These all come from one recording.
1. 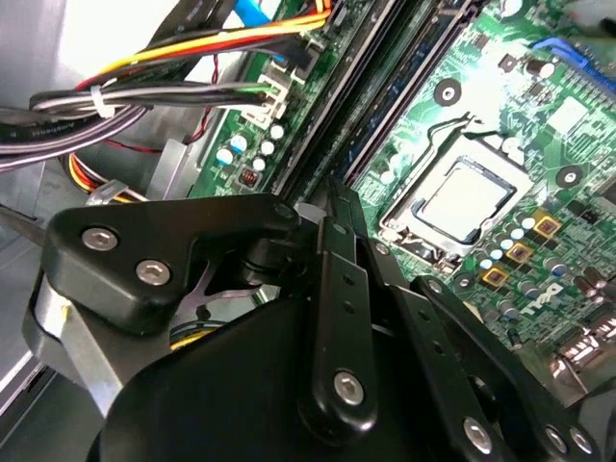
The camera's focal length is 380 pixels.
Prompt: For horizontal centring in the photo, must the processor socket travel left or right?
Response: left

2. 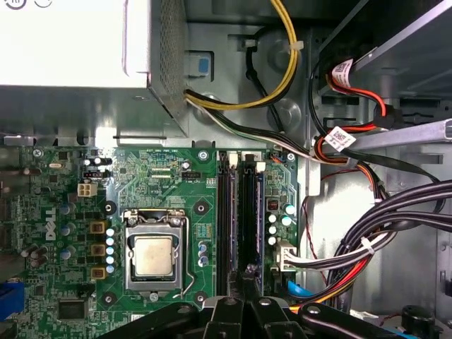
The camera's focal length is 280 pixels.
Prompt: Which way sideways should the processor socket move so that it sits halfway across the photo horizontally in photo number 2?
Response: right

